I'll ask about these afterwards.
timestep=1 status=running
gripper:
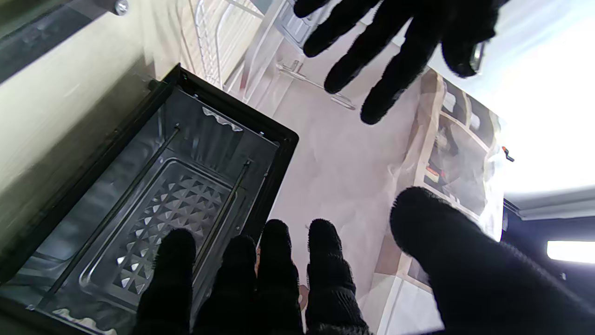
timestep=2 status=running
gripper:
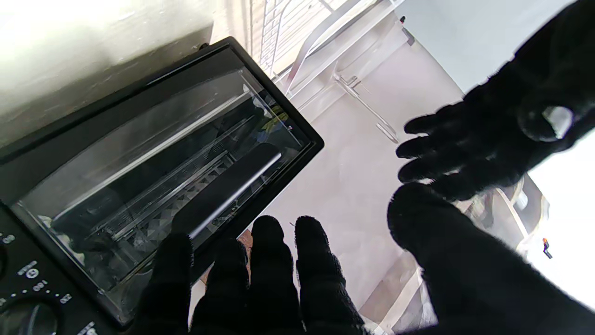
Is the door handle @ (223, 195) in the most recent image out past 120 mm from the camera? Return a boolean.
True
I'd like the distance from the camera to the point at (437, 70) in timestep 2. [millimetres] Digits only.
913
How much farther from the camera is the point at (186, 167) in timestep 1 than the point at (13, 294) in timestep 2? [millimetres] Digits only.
253
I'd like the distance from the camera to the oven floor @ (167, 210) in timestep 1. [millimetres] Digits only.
384
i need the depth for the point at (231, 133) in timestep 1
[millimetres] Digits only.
332
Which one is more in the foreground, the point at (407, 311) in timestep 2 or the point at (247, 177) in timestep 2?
point at (247, 177) in timestep 2
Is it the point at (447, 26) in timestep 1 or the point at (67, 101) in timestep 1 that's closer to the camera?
point at (447, 26) in timestep 1
